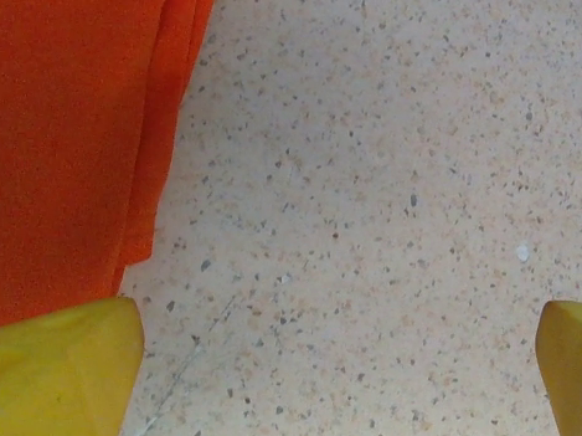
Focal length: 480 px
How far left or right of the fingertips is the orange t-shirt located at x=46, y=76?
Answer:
left by 8.8 centimeters
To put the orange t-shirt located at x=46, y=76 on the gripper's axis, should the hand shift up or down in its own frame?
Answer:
up
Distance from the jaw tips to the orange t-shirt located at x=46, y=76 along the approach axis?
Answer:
6.9 centimeters
